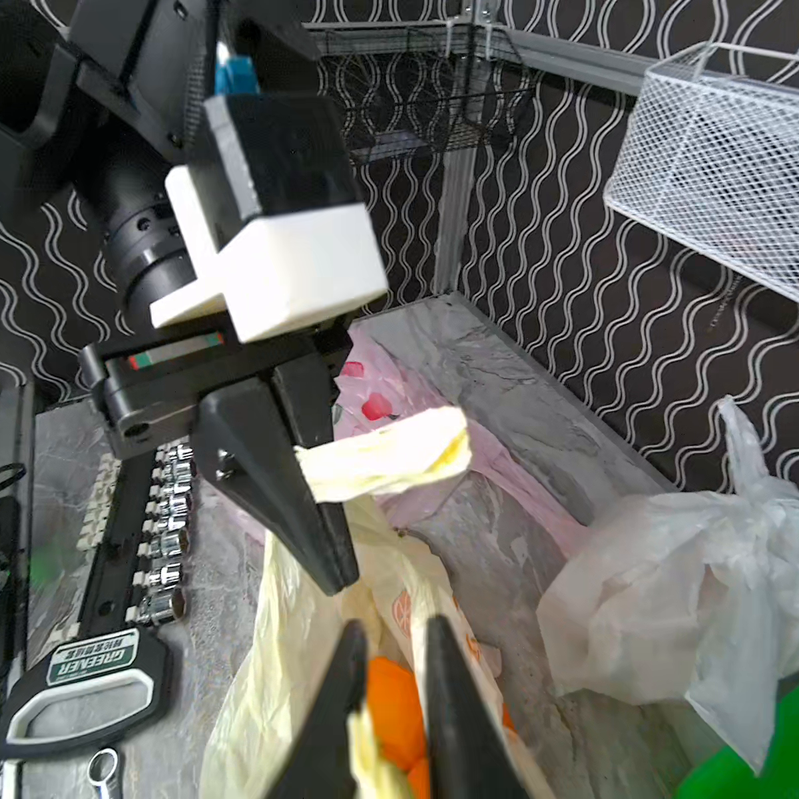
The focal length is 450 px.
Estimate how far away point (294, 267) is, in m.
0.10
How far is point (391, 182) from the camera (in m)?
0.77
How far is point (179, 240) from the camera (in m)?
0.18
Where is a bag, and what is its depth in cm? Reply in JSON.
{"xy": [700, 586], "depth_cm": 34.9}
